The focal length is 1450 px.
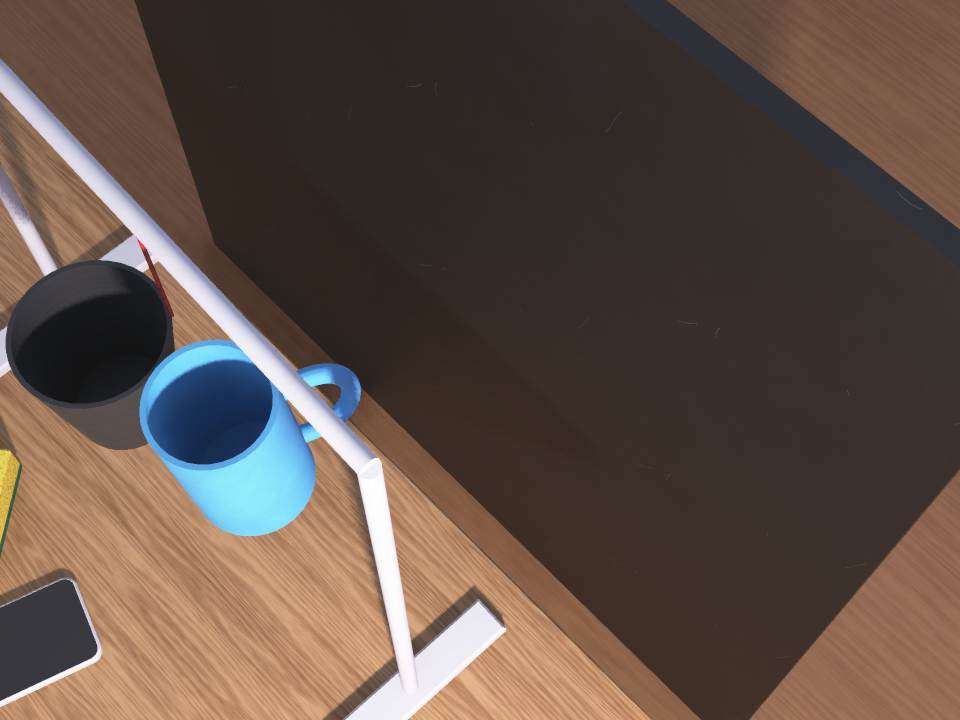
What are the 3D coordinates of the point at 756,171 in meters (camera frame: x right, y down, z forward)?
(0.171, -0.117, 0.896)

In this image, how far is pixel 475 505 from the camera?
196.9 centimetres

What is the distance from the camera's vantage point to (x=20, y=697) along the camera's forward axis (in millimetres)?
1048

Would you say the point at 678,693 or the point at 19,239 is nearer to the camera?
the point at 19,239

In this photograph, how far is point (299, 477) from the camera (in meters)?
0.735

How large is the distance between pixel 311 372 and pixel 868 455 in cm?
49.6

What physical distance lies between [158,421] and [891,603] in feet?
4.694

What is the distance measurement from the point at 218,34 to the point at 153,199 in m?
0.719

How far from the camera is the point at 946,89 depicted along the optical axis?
7.423 ft

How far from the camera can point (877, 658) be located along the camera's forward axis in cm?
188.1

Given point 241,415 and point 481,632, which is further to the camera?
point 481,632

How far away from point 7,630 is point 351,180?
0.609m

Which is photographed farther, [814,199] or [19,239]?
[19,239]

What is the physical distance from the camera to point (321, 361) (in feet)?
6.761

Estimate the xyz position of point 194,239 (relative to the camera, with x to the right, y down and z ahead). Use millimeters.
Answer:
(-423, -179, 2146)

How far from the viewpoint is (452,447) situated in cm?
188.3

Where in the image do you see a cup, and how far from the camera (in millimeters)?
[91, 347], 873 millimeters

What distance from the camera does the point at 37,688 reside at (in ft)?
3.442
